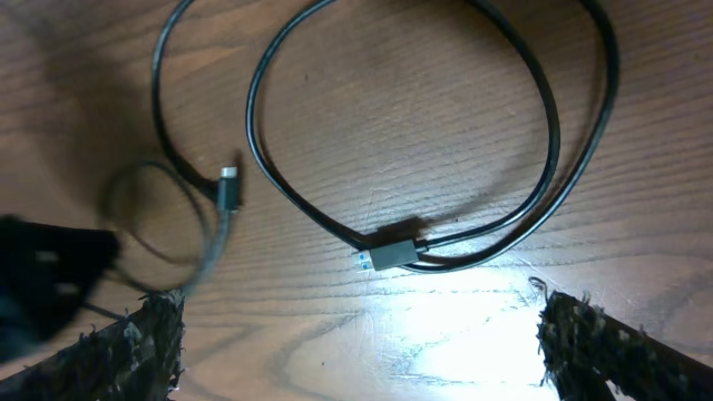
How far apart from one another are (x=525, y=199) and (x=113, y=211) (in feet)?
0.954

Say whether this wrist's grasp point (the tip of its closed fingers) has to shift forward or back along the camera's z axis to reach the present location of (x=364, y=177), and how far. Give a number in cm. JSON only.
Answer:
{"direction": "forward", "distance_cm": 11.8}

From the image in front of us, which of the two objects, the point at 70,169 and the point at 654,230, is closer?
the point at 654,230

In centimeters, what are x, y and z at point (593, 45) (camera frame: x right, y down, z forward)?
(11.0, -7.1, 16.4)

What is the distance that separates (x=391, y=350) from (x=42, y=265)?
7.87 inches

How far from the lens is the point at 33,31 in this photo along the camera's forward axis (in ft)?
0.839

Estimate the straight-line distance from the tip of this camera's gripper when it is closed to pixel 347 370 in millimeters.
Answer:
179

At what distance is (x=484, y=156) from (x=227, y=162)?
158 mm

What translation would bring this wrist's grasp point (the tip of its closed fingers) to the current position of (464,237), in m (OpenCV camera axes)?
(0.063, -0.013, 0.109)

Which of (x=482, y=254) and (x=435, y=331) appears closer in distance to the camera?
(x=482, y=254)

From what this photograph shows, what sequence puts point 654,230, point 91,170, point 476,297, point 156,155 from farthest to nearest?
point 91,170 > point 156,155 > point 476,297 > point 654,230

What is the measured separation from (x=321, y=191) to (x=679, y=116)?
0.180 metres

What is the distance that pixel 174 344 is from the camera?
0.092m

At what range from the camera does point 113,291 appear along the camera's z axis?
302 mm

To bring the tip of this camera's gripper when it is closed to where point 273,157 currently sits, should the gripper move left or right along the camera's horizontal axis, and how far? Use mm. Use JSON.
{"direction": "left", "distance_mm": 50}

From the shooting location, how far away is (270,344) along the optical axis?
0.267 metres

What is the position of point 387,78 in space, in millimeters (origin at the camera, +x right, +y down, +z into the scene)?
(18, -65, 194)

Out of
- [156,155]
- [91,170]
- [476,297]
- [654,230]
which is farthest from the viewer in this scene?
[91,170]

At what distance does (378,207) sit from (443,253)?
0.046 metres

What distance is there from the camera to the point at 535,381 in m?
0.214

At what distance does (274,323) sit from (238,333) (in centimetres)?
3.5

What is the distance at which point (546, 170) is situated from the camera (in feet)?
0.592

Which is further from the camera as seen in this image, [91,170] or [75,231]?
[91,170]

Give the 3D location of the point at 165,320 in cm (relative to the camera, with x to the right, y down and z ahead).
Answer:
(-4.6, 2.9, 8.7)

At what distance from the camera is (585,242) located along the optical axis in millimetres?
187

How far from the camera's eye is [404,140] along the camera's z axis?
0.657 ft

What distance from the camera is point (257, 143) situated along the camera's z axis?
227 mm
